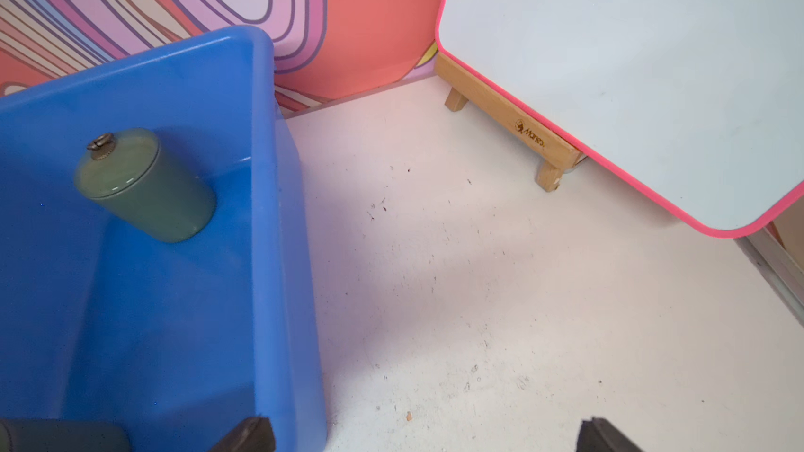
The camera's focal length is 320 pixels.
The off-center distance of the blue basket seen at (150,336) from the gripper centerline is 28 centimetres left.
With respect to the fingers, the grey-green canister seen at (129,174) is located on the left.
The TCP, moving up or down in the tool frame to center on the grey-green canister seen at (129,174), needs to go 2 centimetres up.
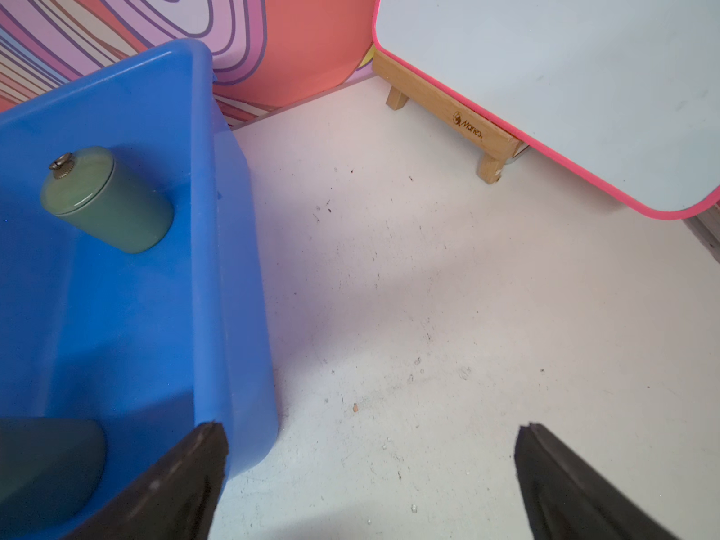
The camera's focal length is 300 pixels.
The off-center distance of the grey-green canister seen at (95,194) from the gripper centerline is 28 centimetres left.
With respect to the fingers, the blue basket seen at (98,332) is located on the left.
